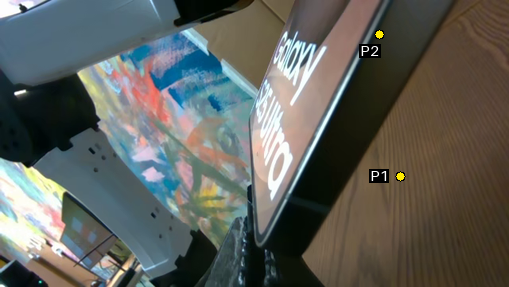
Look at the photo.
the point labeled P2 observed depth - 4.6cm
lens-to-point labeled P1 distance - 35.4cm
